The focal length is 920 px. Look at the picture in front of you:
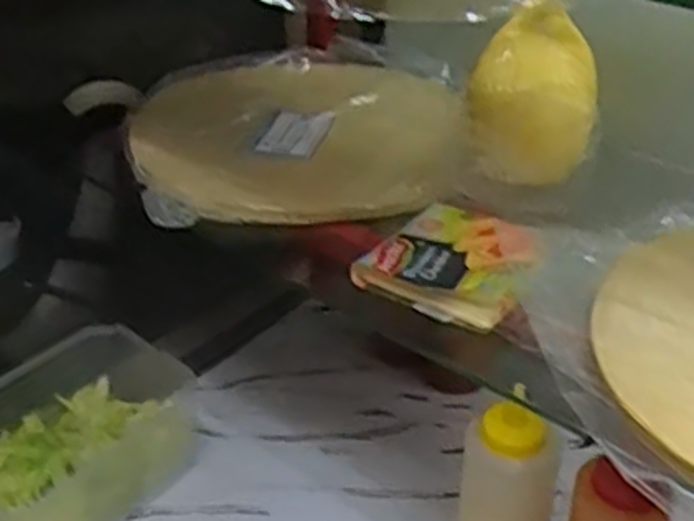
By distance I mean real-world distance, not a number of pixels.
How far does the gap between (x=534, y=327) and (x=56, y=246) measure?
772mm

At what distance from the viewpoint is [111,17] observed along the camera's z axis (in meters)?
1.002

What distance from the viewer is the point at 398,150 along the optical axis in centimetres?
67.5

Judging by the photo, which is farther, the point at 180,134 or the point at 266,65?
the point at 266,65

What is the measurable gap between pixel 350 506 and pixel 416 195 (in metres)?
0.282

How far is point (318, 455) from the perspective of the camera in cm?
80.6

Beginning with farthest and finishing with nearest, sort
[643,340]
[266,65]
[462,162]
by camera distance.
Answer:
1. [266,65]
2. [462,162]
3. [643,340]

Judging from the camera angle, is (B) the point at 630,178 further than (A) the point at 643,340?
Yes

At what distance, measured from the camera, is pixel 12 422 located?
77.2cm

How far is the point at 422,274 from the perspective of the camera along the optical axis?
1.719 ft

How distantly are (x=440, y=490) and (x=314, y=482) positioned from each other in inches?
4.23

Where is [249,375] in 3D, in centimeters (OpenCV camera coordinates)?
(-9.3, 11.0, 88.3)

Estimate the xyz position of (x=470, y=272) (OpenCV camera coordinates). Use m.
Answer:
(0.070, 0.007, 0.521)

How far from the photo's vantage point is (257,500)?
0.759m

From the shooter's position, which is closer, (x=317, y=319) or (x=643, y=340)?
(x=643, y=340)

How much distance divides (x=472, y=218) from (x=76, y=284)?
72.5 cm

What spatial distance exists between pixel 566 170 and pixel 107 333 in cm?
43.7

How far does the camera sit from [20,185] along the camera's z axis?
1380 mm

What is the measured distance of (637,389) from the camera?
0.426 metres

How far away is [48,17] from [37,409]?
0.407 meters

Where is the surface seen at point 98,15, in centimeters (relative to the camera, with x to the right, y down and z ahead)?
(-26.6, -26.2, 98.4)

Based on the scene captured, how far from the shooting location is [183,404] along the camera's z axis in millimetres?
819

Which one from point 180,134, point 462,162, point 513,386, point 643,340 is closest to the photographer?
point 643,340
